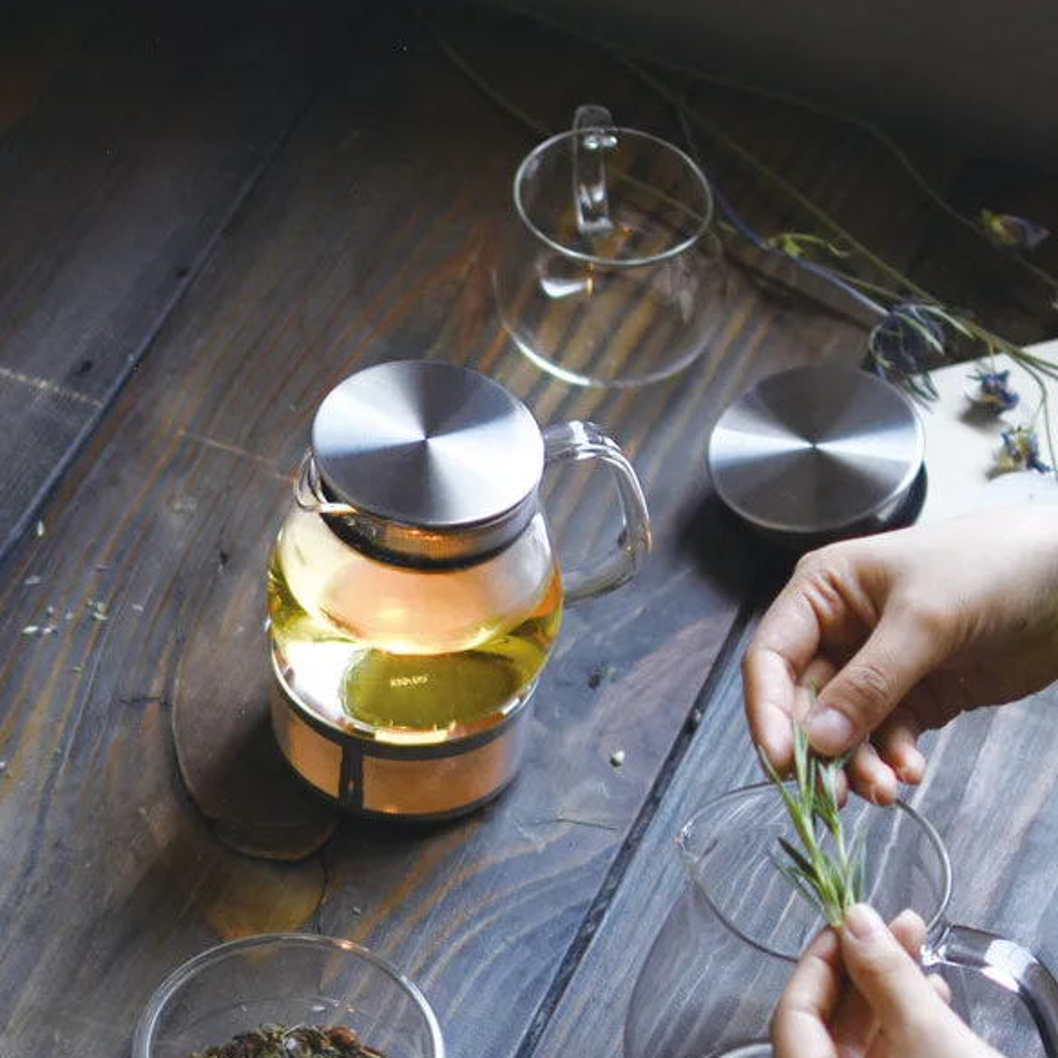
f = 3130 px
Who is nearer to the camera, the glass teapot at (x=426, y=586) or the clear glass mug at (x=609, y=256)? The nearer one is the glass teapot.
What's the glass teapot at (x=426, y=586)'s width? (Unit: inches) Approximately 5.7 inches.
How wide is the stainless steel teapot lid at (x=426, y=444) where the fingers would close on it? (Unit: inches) 2.8 inches, roughly.
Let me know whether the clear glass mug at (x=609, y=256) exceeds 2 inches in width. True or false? True
